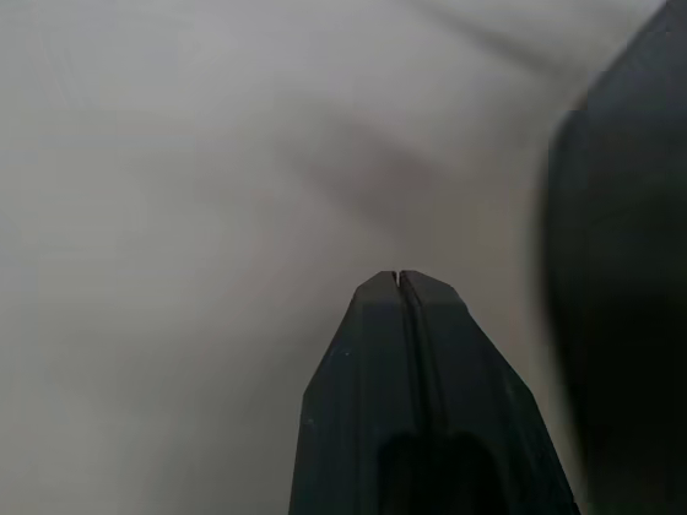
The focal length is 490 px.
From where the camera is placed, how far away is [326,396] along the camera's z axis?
2.57 inches

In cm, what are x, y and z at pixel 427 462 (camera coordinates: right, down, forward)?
(1.1, 2.6, 6.1)

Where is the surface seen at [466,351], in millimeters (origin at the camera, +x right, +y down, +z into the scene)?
(17, 13, 68)

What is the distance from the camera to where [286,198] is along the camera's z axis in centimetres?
14.0

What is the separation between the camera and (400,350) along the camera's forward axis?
2.66 inches

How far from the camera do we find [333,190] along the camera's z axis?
14.3 cm

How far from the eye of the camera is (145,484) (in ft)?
0.300

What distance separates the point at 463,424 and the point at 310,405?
2.0cm

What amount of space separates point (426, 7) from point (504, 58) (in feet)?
0.147

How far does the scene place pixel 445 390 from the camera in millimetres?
63

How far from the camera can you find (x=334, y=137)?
0.512 feet

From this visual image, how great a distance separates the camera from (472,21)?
208 millimetres

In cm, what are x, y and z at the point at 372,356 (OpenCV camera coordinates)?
(0.4, 1.3, 6.7)

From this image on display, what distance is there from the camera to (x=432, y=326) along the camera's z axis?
7.1 centimetres
